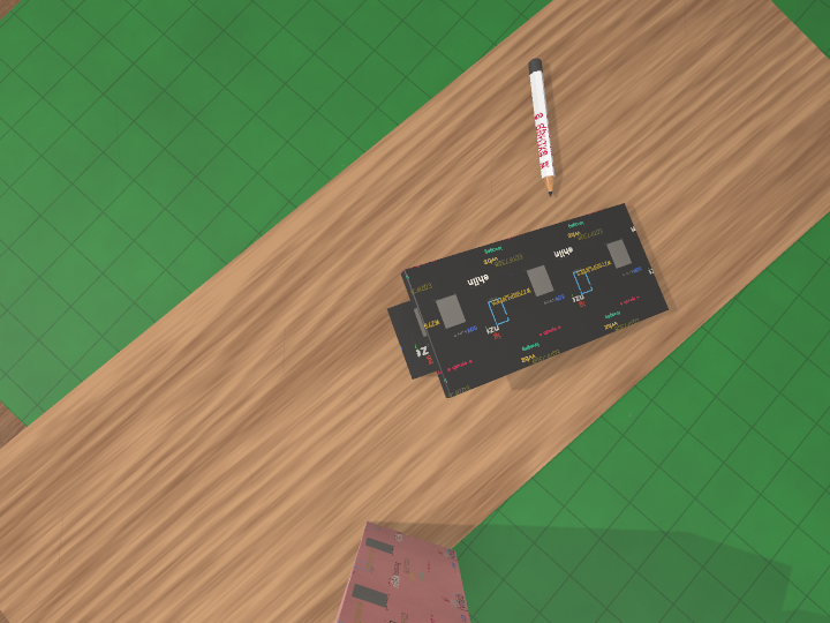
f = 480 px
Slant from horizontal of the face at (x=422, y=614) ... 90 deg
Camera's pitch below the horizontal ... 84 deg
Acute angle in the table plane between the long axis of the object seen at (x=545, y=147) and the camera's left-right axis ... 85 deg
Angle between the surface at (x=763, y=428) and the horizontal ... 0 deg
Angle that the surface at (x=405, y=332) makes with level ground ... 0 deg
